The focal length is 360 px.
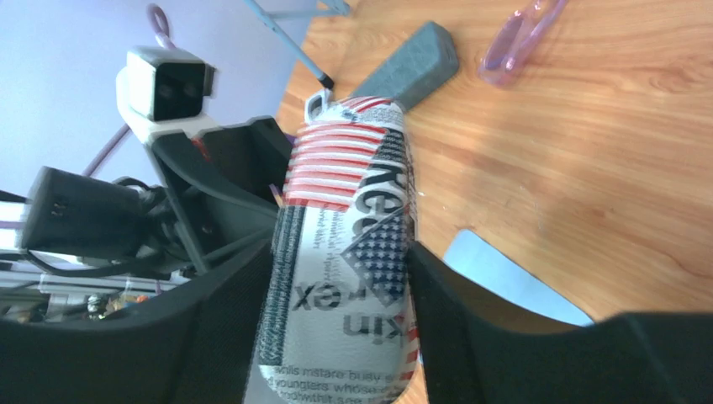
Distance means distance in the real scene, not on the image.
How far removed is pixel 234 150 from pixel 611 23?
30.3 cm

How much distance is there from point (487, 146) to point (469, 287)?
0.280 m

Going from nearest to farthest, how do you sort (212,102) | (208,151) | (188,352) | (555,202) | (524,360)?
1. (524,360)
2. (188,352)
3. (208,151)
4. (555,202)
5. (212,102)

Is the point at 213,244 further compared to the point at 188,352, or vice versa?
the point at 213,244

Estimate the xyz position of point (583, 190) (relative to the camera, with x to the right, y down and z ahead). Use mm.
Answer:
(172, -7, 268)

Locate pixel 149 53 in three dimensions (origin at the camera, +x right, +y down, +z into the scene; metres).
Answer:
(-0.128, -0.092, 0.225)

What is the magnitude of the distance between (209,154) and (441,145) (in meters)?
0.249

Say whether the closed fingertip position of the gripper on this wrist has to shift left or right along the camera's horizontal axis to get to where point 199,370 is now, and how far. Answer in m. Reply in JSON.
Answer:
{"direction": "left", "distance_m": 0.026}

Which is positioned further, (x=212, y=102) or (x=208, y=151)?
(x=212, y=102)

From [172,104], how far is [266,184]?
0.080 m

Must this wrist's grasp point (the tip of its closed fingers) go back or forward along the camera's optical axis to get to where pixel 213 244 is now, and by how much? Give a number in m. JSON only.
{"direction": "forward", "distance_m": 0.063}

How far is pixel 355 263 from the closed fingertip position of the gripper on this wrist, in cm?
2.8

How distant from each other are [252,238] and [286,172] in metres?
0.068

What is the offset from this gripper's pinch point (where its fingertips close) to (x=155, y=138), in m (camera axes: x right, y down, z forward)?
(-0.105, -0.054, 0.054)

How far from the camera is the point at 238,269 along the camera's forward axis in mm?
106

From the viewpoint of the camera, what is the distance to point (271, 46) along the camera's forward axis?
0.804 metres

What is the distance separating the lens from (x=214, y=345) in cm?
8.4

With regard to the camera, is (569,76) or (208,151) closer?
(208,151)

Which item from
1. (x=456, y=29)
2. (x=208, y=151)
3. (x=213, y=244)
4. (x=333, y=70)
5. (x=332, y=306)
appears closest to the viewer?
(x=332, y=306)

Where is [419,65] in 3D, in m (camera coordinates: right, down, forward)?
(0.073, -0.150, 0.402)

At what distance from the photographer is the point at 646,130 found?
0.245 metres

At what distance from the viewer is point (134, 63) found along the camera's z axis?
223 mm

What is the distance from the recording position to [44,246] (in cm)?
22.6

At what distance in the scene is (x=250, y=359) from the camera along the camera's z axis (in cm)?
11.3

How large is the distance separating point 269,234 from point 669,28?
302 millimetres

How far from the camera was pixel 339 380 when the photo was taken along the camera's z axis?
0.112m

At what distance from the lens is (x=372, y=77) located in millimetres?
468
